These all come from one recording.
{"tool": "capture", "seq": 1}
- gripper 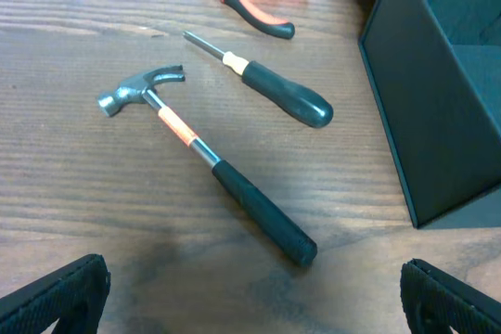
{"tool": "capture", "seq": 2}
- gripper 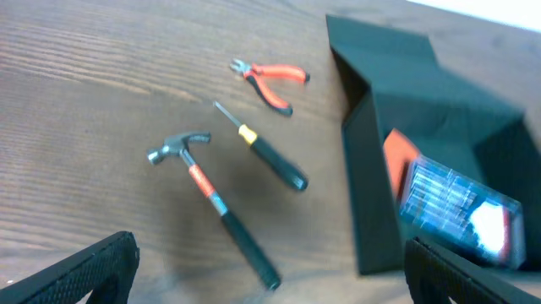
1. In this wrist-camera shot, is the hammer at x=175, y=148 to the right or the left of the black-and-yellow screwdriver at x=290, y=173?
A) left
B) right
A) left
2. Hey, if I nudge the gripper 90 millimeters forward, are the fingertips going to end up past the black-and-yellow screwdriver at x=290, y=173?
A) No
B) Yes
A) No
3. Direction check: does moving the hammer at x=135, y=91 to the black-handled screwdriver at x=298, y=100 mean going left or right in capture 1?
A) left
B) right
B) right
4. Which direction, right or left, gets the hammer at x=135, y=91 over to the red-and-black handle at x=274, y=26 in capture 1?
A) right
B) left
A) right
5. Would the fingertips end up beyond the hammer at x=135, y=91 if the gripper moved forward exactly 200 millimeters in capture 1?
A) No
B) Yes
B) Yes
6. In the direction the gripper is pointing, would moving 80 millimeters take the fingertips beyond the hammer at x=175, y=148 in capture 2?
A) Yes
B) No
B) No
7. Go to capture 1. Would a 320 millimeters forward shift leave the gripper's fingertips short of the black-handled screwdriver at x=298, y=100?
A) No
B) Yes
A) No
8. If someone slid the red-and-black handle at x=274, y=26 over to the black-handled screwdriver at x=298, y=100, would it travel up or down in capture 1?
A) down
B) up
A) down
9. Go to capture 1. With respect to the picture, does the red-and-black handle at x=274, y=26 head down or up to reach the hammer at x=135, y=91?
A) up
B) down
B) down
